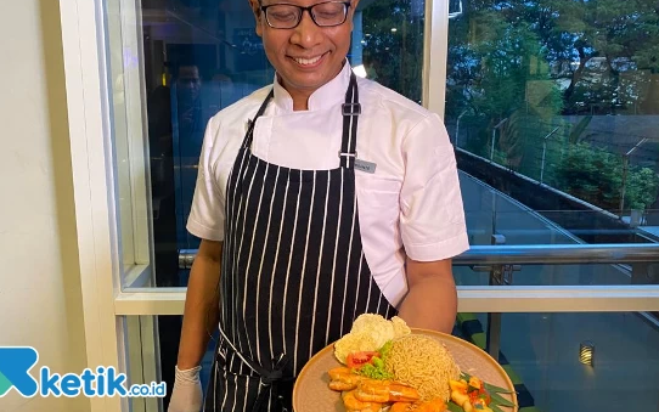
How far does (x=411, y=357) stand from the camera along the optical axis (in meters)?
0.59

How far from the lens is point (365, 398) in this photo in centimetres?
57

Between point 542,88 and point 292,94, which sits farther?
point 542,88

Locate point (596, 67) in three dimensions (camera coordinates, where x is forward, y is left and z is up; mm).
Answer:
(1411, -694, 361)

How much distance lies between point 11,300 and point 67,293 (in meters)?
0.14

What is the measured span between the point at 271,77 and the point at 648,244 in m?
1.06

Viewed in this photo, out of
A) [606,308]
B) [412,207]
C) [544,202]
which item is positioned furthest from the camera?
[544,202]

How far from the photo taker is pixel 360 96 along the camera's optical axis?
90 cm

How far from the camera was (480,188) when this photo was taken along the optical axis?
146 centimetres

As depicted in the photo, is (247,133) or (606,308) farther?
(606,308)

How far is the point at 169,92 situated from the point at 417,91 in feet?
2.15

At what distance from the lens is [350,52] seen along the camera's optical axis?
1.34 m

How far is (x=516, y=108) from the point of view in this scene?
1.41 metres

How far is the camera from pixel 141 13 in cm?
133

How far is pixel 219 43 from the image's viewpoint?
4.63ft

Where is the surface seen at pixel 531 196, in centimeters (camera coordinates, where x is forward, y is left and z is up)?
(148, -55, 3)

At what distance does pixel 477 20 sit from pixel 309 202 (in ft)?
2.57

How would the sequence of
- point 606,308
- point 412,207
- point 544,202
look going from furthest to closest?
point 544,202, point 606,308, point 412,207

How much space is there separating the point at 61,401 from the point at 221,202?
0.81 meters

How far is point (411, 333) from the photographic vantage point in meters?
0.68

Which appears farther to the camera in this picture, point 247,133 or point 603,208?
point 603,208

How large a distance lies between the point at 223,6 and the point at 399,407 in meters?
1.17

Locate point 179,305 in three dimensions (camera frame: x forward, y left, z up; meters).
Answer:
(1.29, 0.36, -0.24)
